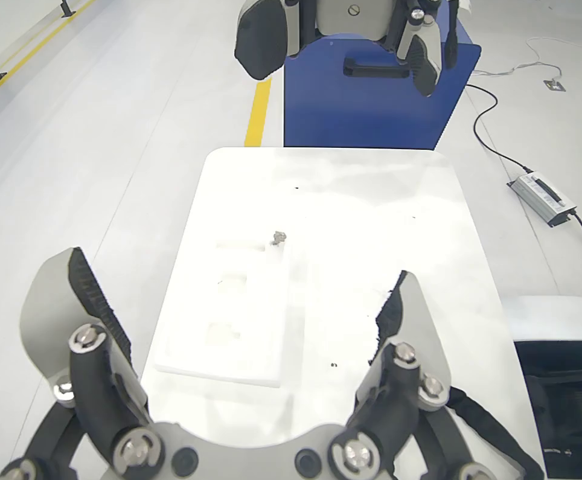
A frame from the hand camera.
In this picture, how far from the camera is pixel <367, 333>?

19.3 inches

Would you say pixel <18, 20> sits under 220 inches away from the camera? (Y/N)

Y

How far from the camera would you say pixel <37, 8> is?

105.9 inches

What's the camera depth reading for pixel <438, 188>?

27.1 inches

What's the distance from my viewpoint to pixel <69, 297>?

3.1 inches

